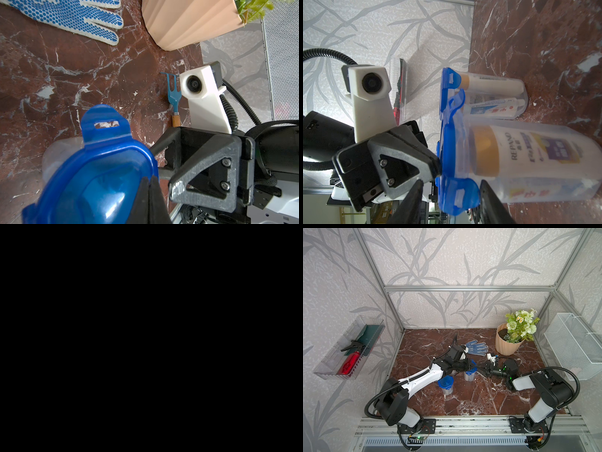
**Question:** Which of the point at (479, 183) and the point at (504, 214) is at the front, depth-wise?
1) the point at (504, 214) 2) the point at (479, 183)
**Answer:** 1) the point at (504, 214)

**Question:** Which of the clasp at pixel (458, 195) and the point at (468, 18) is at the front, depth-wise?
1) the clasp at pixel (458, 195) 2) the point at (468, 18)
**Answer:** 1) the clasp at pixel (458, 195)

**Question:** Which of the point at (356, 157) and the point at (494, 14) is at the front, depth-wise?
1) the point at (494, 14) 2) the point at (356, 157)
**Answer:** 2) the point at (356, 157)

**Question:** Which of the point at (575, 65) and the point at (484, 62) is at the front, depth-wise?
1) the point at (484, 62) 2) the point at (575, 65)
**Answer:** 2) the point at (575, 65)

